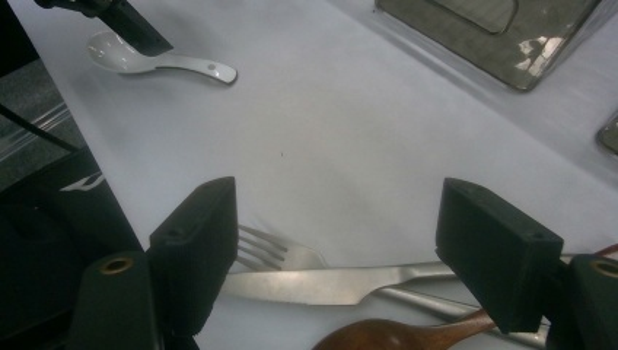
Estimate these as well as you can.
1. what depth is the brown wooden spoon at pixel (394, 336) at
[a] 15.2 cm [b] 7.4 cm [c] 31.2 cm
[a]
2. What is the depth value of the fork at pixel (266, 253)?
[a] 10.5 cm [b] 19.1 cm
[b]
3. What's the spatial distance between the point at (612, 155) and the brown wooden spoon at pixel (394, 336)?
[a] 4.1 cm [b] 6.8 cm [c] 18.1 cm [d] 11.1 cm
[c]
